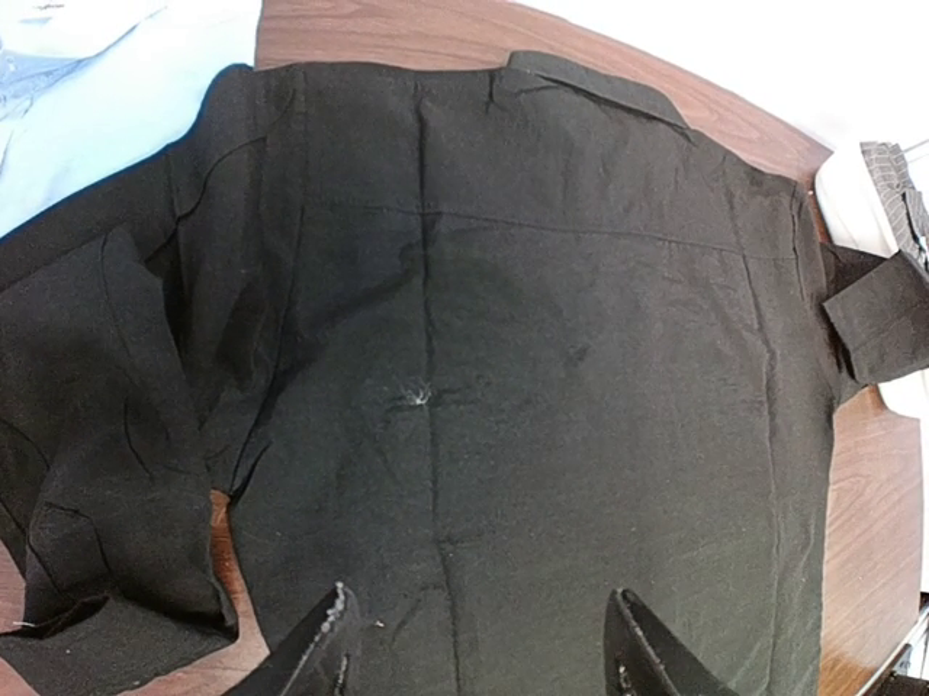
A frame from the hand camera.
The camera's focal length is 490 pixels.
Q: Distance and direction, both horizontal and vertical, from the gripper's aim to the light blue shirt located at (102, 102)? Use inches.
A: left by 7.1 inches, up by 5.2 inches
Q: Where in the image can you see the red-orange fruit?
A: I don't see the red-orange fruit anywhere in the frame.
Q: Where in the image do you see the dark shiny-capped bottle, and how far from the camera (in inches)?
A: I can't spot any dark shiny-capped bottle.
